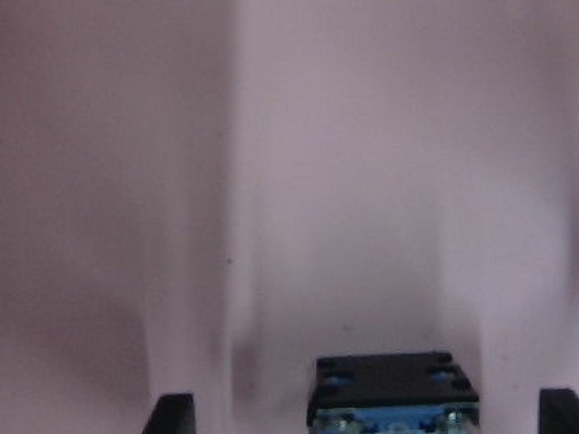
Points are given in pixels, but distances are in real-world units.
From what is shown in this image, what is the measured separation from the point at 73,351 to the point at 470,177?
101 mm

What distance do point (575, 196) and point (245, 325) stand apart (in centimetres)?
8.3

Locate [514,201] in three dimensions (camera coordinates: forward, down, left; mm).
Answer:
(156, -4, -53)

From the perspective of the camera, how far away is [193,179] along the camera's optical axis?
0.156m

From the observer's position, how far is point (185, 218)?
0.516ft

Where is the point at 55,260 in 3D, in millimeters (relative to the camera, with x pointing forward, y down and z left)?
(158, 10, 54)

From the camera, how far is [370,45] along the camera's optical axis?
152 mm

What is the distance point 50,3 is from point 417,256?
0.333 ft

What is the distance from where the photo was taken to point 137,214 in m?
0.157

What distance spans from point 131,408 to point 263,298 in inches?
1.61

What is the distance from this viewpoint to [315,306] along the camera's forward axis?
0.528 feet

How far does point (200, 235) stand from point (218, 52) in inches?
1.66

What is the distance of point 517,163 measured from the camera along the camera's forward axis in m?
0.155

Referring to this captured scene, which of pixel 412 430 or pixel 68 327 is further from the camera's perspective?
pixel 68 327

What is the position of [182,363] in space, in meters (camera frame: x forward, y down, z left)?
(0.163, 0.034, 0.025)

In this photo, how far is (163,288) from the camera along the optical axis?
0.524 ft

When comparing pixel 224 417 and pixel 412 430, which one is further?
pixel 224 417

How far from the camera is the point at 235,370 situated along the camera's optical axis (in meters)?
0.163

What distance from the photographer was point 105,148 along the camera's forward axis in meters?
0.154

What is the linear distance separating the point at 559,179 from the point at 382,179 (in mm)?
41

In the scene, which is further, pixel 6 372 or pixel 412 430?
pixel 6 372
